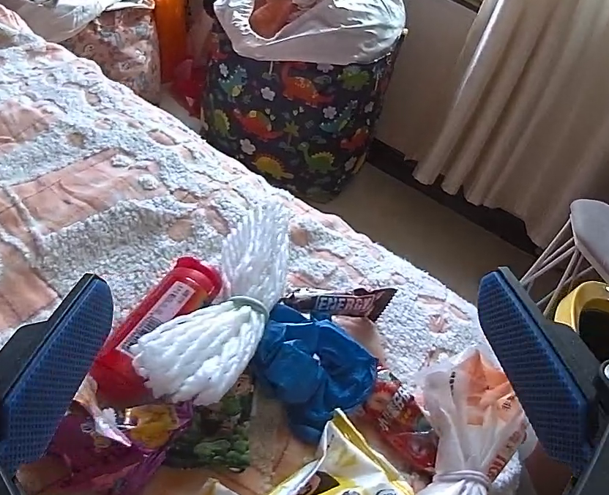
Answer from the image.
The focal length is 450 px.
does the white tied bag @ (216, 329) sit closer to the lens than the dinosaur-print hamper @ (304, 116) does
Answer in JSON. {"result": true}
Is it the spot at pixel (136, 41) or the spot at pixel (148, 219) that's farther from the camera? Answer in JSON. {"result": "spot at pixel (136, 41)"}
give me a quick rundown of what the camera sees A pile of wrappers, plastic bags and other small items sits on a fluffy white and peach bedspread between two blue gripper pads. Behind the bed there's a dark fabric hamper with a dinosaur print, lined with a white bag. A pale curtain hangs on the right.
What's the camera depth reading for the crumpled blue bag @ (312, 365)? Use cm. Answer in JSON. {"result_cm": 22.9}
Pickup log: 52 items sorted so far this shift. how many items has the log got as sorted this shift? The log says 52 items have been sorted so far.
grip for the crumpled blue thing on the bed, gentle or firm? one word Gentle
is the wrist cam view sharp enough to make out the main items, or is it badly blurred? It's a bit soft, but the main items are clear enough to make out.
